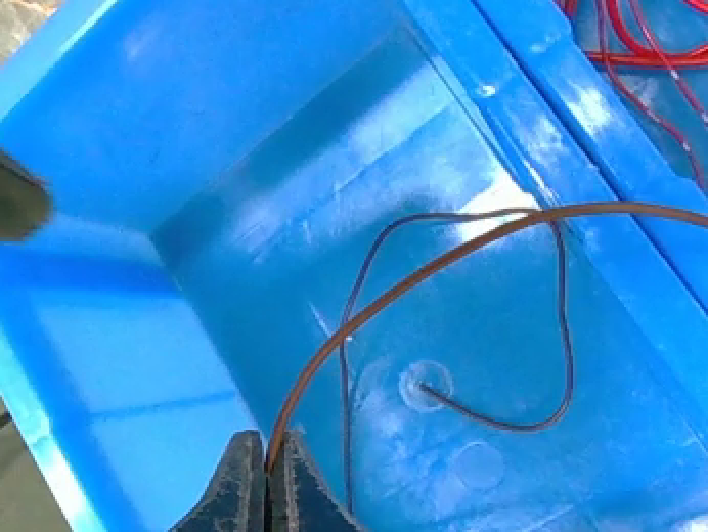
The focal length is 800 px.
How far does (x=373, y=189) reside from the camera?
29.0 cm

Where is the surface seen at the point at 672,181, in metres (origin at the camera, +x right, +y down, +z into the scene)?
(0.059, -0.015, 0.158)

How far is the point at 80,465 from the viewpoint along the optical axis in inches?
7.79

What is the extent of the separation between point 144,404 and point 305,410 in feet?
0.230

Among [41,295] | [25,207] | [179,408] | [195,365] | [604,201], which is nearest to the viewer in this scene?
[25,207]

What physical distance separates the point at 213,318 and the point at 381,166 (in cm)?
8.5

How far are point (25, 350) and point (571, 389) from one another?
16.9 centimetres

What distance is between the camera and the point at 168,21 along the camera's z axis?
0.214 meters

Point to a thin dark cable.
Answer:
[524,211]

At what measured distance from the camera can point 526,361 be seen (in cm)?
26.9

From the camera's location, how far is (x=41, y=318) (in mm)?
223

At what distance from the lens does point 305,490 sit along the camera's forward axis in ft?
0.363

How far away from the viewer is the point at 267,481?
11.7cm

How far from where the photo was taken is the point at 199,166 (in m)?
0.289

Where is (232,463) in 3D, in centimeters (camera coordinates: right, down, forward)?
(-1.9, 3.1, 12.3)

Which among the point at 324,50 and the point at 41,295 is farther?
the point at 324,50

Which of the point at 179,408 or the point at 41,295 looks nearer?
the point at 41,295
